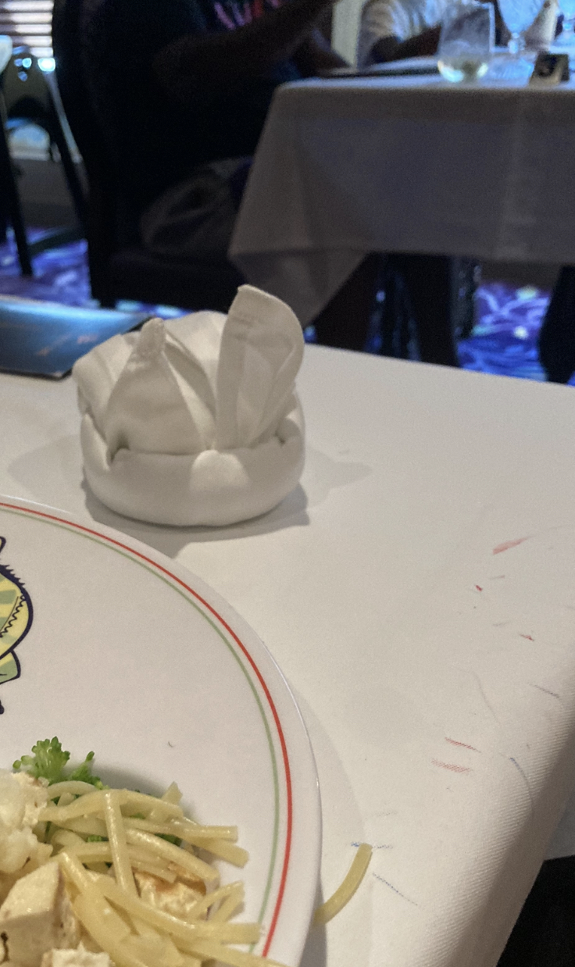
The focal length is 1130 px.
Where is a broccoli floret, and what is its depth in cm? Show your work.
Location: (56, 764)
Endpoints: (23, 755), (101, 779)
Apparent span = sqrt((101 - 23)^2 + (779 - 755)^2) = 82 px
Real span ≈ 3.1 cm
Distance from the camera = focal length * real span / apparent span = 1130 * 3.1 / 82 = 42.7 cm
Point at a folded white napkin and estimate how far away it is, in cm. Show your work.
Location: (196, 415)
Endpoints: (94, 492), (301, 336)
Apparent span = sqrt((301 - 94)^2 + (492 - 336)^2) = 259 px
Real span ≈ 13.9 cm
Distance from the camera = focal length * real span / apparent span = 1130 * 13.9 / 259 = 60.6 cm
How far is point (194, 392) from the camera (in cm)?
61.6
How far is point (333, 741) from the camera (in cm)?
48.0
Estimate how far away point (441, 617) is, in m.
0.548
